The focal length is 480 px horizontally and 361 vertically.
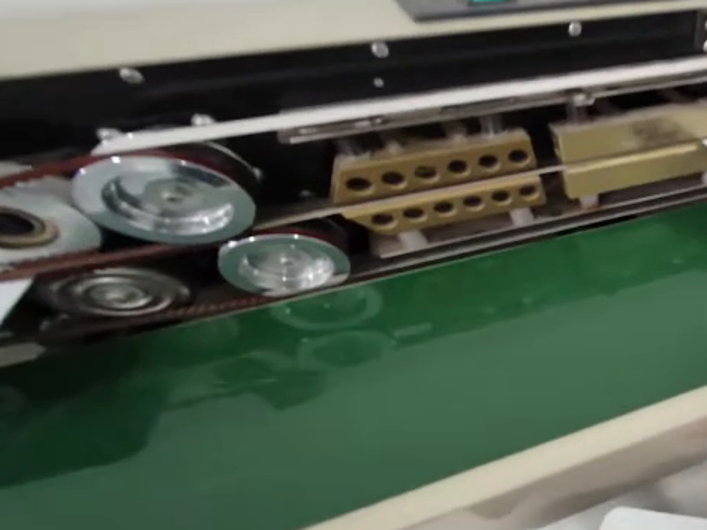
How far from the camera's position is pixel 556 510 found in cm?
19.9

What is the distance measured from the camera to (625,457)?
14.9 cm

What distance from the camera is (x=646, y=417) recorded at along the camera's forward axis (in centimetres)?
14.8

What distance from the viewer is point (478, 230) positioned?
27.5cm

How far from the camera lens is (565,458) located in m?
0.151

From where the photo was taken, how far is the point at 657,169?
0.232 metres

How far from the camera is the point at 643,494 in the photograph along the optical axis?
0.230 metres

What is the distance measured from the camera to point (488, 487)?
154mm

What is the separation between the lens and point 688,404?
0.468 feet
